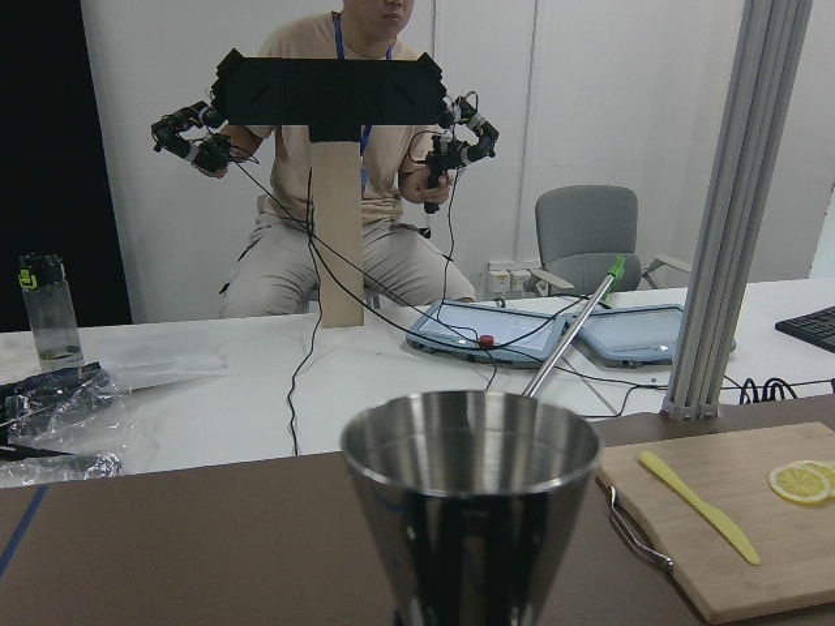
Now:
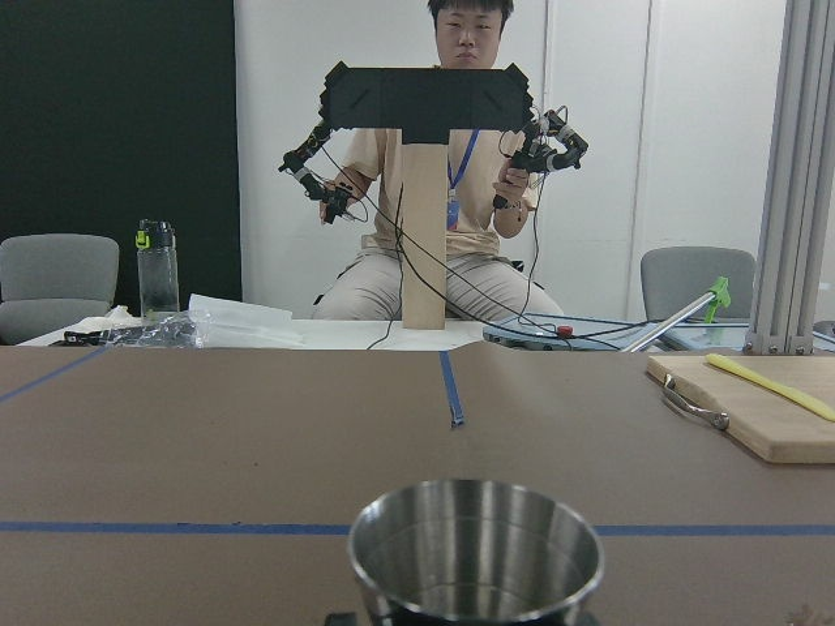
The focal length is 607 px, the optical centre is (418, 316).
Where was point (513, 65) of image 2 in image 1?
[425, 55]
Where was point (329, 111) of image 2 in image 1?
[224, 104]
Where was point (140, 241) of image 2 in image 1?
[25, 281]
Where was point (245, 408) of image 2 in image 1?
[239, 600]
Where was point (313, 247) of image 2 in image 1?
[195, 186]
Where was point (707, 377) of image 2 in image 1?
[645, 490]
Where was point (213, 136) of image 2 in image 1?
[61, 65]
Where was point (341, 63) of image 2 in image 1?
[234, 50]
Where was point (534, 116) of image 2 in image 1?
[447, 105]
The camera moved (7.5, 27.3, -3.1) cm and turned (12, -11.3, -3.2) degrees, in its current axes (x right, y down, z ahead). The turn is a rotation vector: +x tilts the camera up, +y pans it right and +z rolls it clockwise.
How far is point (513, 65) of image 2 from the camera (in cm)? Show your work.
In image 1: (425, 55)
Lens distortion: small
Corrected for the turn = (425, 55) rotated by (-12, 11.3, 3.2) degrees = (553, 195)
Disparity in y = 195 - 65 = 130 px
Pixels from centre = 195 - 316 = -121 px
Depth = (focal length * move down - pixels from centre * move ahead) / disparity = (607 * 27.3 - (-121) * (-3.1)) / 130 = (16571.1 - 375.1) / 130 = 16196 / 130 = 124.6 cm
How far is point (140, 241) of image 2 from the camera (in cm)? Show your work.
In image 1: (25, 281)
Lens distortion: small
Corrected for the turn = (25, 281) rotated by (-12, 11.3, 3.2) degrees = (175, 390)
Disparity in y = 390 - 241 = 149 px
Pixels from centre = 390 - 316 = 74 px
Depth = (focal length * move down - pixels from centre * move ahead) / disparity = (607 * 27.3 - 74 * (-3.1)) / 149 = (16571.1 - (-229.4)) / 149 = 16800.5 / 149 = 112.8 cm
